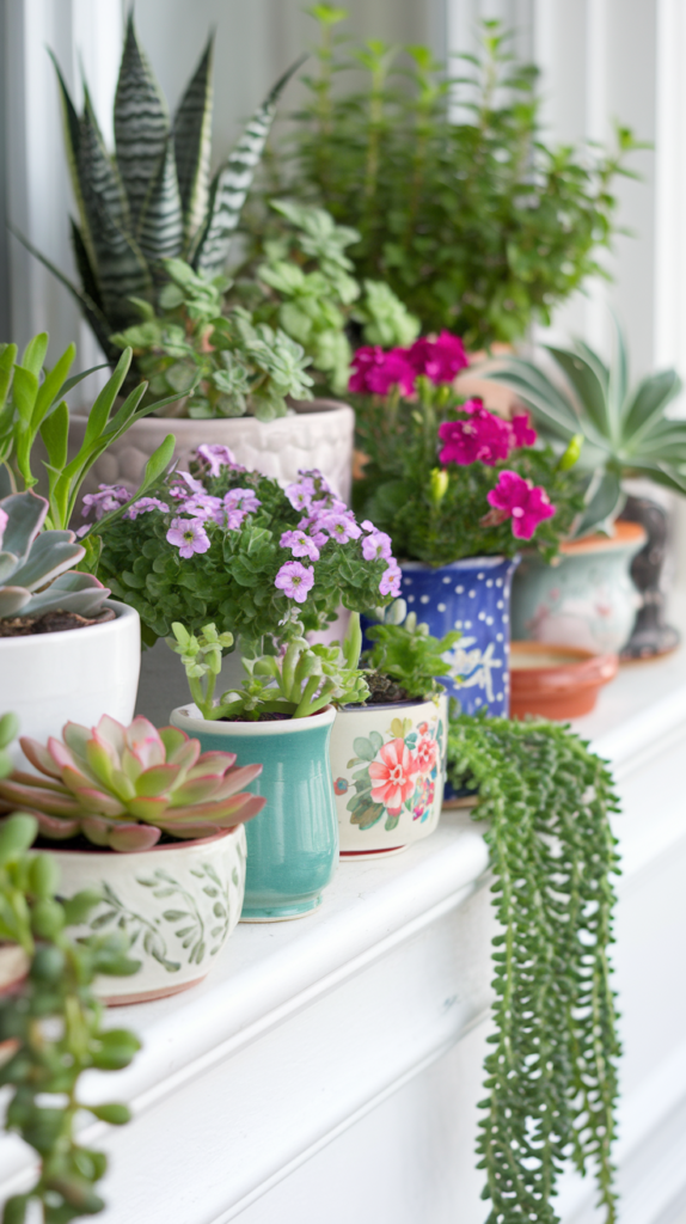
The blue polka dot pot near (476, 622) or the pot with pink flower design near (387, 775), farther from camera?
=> blue polka dot pot
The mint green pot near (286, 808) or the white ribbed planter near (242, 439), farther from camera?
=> white ribbed planter
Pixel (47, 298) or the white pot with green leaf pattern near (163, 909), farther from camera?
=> pixel (47, 298)
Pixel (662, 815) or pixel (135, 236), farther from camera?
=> pixel (662, 815)
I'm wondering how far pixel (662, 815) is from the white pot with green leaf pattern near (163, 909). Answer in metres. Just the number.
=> 0.729
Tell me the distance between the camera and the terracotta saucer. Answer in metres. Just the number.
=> 1.304
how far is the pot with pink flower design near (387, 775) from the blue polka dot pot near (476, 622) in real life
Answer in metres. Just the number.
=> 0.205
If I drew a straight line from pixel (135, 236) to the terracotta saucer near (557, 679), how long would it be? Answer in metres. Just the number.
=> 0.454
